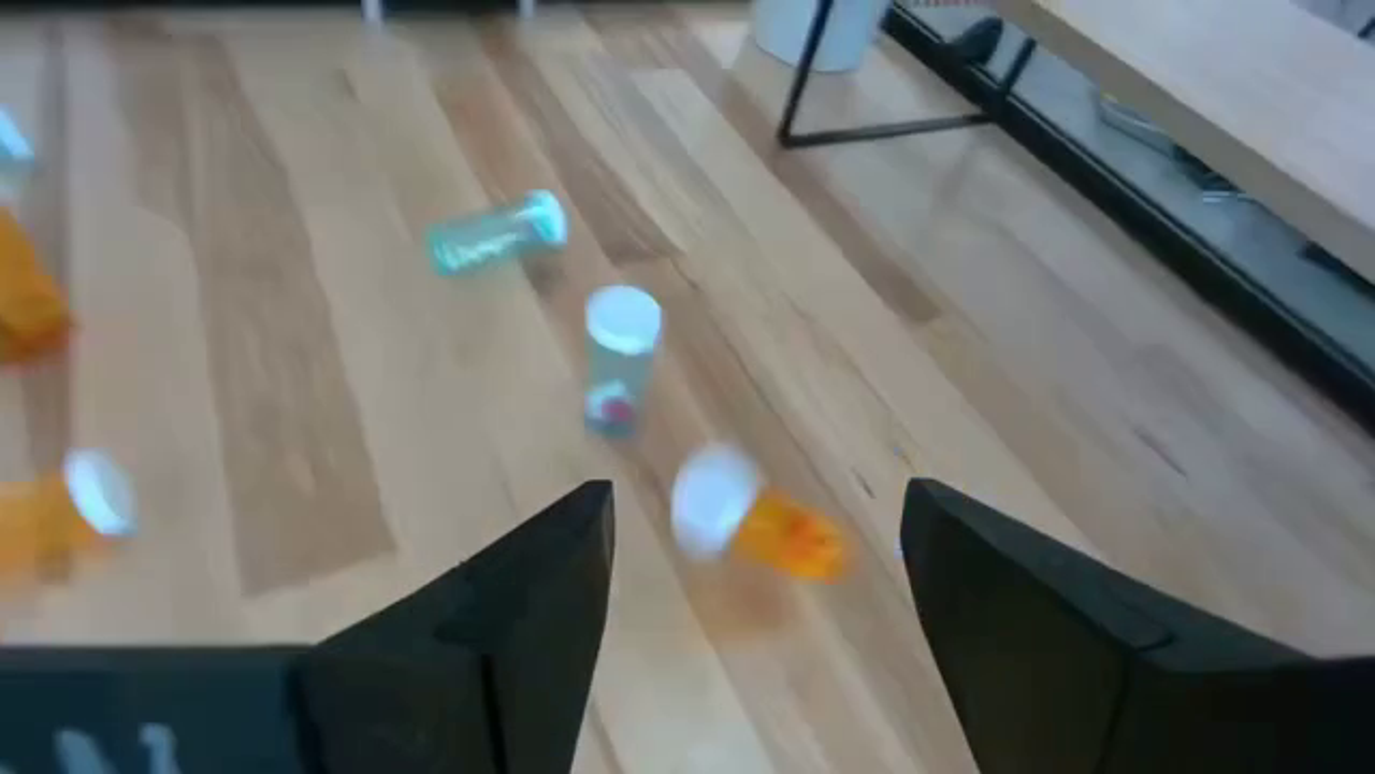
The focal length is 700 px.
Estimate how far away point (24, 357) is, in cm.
25.8
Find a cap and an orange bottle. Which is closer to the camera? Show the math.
Cap: at (624, 308), depth ≈ 25.0 cm
Orange bottle: at (69, 508), depth ≈ 21.5 cm
Compare the depths: 21.5 < 25.0
Closer: orange bottle
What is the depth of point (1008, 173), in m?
0.498
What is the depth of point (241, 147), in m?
0.357
